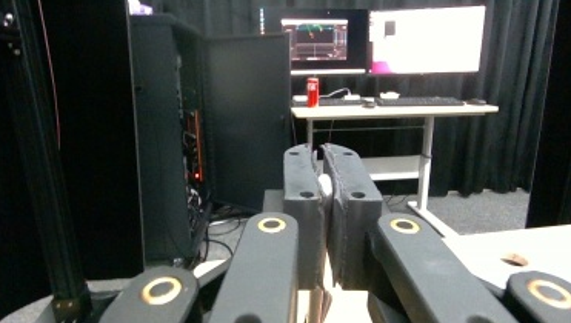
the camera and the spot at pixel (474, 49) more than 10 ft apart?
no

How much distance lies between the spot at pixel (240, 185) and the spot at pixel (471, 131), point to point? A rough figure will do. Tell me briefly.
5 ft

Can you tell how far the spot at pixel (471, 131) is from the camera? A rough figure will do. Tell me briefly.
7 ft or so.

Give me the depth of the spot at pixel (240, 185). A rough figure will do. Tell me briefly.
I'd say 7 ft.

